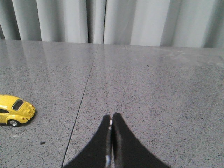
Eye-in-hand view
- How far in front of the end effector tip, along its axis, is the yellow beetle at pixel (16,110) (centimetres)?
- Roughly 15.6 cm.
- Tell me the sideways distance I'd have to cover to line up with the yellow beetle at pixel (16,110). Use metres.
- Maybe 0.164 m to the left.
